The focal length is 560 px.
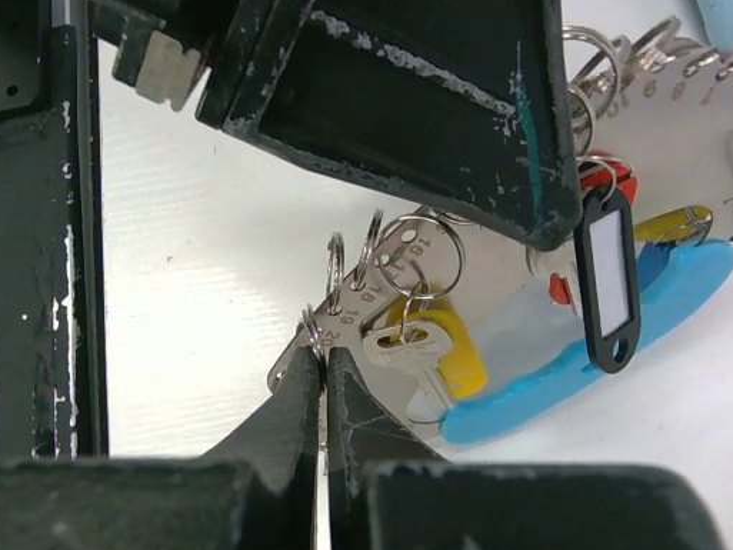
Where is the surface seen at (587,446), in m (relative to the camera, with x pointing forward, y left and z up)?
(0.225, -0.088, -0.069)

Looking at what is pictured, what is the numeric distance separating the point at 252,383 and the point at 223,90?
0.171m

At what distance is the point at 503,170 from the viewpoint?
4.62 inches

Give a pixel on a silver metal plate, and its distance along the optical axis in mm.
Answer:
(676, 106), 151 mm

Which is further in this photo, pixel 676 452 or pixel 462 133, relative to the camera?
pixel 676 452

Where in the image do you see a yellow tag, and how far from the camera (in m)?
(463, 363), 0.169 m

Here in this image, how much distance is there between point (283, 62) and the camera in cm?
8.8

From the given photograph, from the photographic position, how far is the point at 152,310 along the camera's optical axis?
251 mm

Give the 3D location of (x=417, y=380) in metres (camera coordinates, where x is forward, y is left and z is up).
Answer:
(0.171, -0.016, -0.032)

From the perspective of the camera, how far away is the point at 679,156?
0.159 m

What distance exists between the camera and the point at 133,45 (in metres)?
0.074

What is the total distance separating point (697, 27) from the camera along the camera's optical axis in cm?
27.0

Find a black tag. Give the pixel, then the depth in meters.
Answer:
[609,279], 0.142 meters

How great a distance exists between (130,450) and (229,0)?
0.207m

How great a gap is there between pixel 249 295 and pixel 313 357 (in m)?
0.124

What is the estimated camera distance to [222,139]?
272 millimetres

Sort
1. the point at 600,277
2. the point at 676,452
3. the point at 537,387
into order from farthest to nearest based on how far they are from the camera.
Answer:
the point at 676,452
the point at 537,387
the point at 600,277

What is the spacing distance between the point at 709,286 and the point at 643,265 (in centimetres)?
2.7

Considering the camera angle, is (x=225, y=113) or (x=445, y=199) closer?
(x=225, y=113)

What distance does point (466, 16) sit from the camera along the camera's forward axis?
0.100m
